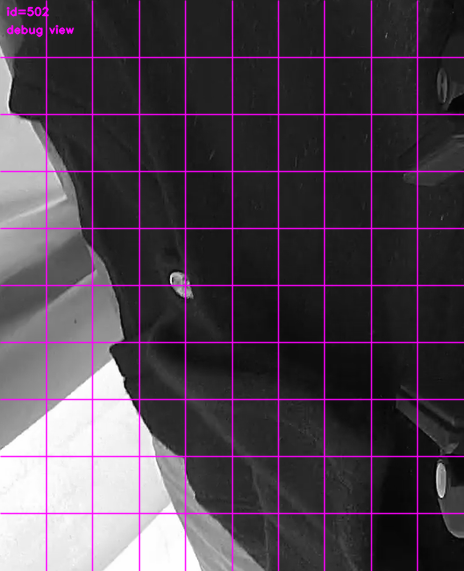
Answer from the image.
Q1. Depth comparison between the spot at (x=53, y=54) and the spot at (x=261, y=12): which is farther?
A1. The spot at (x=53, y=54).

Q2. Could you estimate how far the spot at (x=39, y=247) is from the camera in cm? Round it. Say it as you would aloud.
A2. Forty-six centimetres.

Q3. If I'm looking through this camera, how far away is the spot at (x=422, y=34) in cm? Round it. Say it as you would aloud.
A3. Fourteen centimetres.

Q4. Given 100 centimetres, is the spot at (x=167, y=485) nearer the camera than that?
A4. Yes.

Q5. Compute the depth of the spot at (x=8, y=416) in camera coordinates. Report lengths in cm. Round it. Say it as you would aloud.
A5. Forty-five centimetres.

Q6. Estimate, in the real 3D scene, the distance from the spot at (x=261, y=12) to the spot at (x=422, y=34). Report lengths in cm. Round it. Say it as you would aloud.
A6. Six centimetres.

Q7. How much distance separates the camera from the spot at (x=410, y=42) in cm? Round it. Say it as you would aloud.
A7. Fourteen centimetres.

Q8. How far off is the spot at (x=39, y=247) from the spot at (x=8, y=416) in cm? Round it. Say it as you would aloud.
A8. Twelve centimetres.

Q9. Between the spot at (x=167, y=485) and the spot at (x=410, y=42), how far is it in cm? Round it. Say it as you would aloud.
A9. Forty-five centimetres.

